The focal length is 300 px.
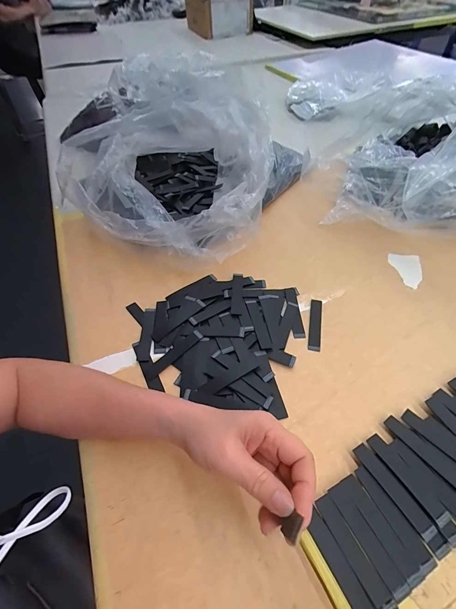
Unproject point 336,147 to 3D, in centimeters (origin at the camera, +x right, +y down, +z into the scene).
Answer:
(22.2, -32.2, 61.2)

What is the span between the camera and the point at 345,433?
350 mm

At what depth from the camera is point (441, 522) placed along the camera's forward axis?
285 millimetres

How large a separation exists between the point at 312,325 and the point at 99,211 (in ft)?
1.304

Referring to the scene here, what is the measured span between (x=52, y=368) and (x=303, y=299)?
1.175 ft

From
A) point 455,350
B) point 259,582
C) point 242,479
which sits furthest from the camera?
point 455,350

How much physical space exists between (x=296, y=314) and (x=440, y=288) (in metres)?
0.244

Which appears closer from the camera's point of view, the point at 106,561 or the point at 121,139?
the point at 106,561

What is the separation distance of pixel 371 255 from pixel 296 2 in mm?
2149

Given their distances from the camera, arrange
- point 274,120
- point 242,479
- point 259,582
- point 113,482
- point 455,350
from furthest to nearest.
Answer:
point 274,120 → point 455,350 → point 113,482 → point 259,582 → point 242,479

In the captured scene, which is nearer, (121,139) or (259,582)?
(259,582)

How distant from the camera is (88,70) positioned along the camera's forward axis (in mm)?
1261

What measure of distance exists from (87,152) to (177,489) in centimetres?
60.8

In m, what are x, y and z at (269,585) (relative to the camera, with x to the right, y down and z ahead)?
(0.037, 0.251, 0.268)

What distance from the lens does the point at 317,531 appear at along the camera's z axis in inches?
11.33

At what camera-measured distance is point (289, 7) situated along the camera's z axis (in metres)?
1.830

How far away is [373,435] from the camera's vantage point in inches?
13.48

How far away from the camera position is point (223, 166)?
66.8 centimetres

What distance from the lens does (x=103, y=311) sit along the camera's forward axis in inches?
18.53

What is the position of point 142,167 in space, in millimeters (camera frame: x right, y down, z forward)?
(-191, -307, 672)

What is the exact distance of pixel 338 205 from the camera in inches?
23.44

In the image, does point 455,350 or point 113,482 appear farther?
point 455,350

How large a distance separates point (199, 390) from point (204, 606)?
0.632 feet
